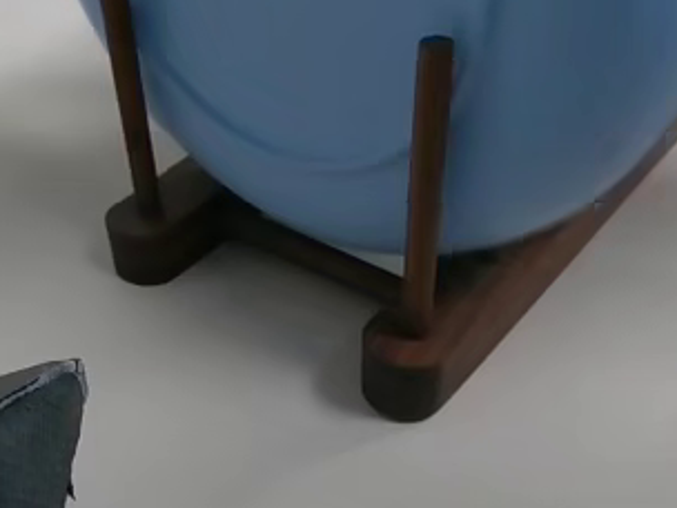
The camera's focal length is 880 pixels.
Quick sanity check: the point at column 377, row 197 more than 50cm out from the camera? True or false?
false
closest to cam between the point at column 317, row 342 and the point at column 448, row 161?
the point at column 448, row 161
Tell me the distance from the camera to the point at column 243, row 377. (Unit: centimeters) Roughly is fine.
24cm
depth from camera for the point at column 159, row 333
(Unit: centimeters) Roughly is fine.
25cm
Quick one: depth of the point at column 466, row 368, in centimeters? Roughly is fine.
24cm
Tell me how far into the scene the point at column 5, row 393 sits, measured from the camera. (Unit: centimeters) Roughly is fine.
8cm
